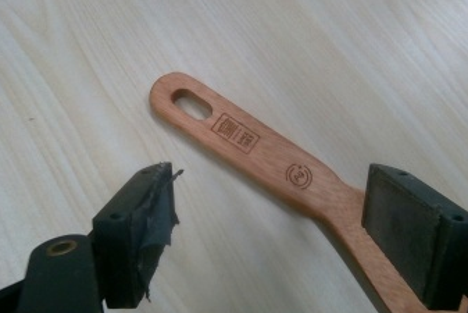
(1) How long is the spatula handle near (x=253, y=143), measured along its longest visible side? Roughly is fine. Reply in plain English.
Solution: I'd guess 0.10 metres.
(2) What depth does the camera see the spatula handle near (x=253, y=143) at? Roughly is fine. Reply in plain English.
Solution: Around 0.14 metres.
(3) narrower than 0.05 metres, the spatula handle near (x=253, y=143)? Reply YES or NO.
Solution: YES
